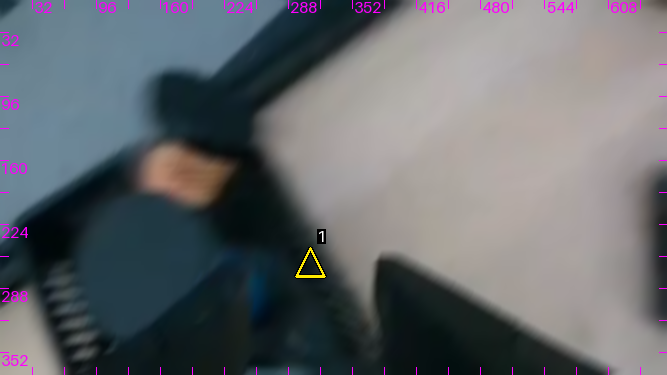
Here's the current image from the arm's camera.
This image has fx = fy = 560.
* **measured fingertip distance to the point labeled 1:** 0.099 m.
